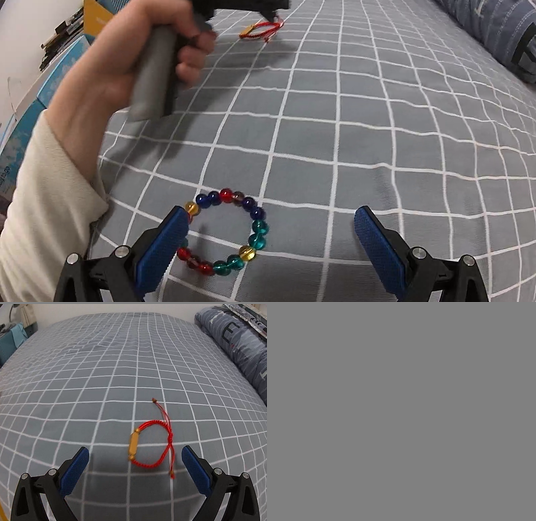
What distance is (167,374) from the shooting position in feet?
0.82

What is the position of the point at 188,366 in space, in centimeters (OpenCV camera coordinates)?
(16.4, -14.0, 29.6)

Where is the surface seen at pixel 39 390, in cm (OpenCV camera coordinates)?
(-21.8, -5.3, 20.1)

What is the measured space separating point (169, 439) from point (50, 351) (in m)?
0.54

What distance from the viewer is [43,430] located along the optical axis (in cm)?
14.3

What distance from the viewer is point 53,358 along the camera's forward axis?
306 millimetres

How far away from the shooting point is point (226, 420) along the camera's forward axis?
173mm

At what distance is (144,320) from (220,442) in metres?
0.75

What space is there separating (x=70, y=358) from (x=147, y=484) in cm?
37.8

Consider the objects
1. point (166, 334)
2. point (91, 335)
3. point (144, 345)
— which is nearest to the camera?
point (144, 345)

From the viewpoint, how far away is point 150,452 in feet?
0.44

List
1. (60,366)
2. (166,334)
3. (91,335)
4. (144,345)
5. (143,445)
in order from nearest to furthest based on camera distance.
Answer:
(143,445), (60,366), (144,345), (91,335), (166,334)

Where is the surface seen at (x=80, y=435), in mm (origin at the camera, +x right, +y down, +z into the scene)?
(-72, 30, 145)

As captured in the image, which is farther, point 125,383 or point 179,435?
point 125,383

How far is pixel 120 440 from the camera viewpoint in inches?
5.67

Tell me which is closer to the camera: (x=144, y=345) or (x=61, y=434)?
(x=61, y=434)

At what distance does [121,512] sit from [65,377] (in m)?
0.28

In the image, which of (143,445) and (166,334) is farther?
(166,334)

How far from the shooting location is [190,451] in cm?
9.5

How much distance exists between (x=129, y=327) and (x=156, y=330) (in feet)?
0.48

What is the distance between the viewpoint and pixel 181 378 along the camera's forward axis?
0.810 ft

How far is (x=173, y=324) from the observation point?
0.55 m

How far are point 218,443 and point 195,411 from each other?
0.07m
